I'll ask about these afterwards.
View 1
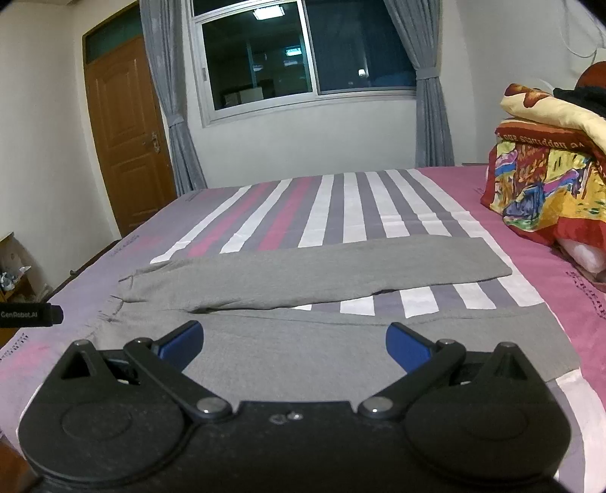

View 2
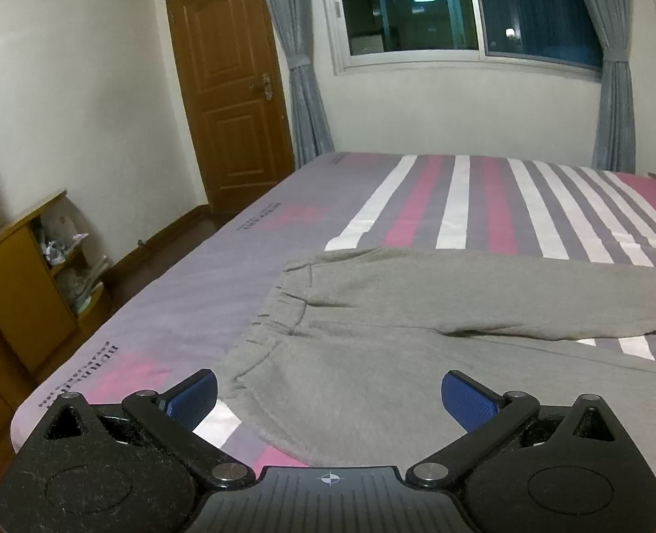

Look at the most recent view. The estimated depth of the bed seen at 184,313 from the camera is 53.2 cm.
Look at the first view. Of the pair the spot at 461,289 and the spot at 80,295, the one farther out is the spot at 80,295.
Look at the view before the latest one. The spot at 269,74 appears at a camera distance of 179.5 cm.
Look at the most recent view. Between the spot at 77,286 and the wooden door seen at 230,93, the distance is 159.8 cm.
